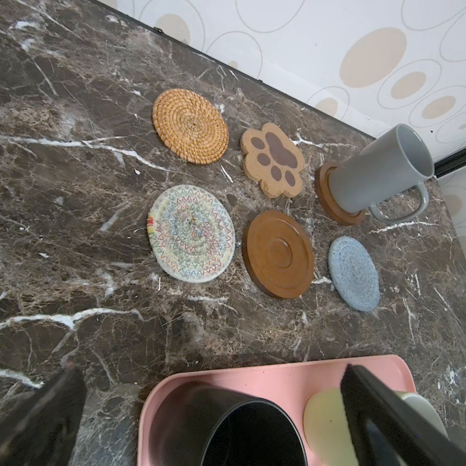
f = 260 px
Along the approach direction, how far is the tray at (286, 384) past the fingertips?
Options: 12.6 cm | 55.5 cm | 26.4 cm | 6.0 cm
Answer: 12.6 cm
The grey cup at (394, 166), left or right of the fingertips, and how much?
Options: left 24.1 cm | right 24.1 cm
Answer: right 24.1 cm
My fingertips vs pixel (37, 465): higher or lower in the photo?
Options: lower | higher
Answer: higher
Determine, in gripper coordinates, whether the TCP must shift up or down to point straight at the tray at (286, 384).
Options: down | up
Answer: down
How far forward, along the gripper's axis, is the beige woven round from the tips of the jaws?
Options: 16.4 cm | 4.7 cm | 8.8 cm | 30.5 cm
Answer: 30.5 cm
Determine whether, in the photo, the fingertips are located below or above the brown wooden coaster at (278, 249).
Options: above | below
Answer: below
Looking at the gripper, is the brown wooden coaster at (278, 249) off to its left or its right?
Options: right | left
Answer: right
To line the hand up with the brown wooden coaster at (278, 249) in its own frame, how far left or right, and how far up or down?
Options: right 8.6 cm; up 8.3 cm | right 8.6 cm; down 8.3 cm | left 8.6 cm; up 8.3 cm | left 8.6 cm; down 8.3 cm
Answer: right 8.6 cm; down 8.3 cm
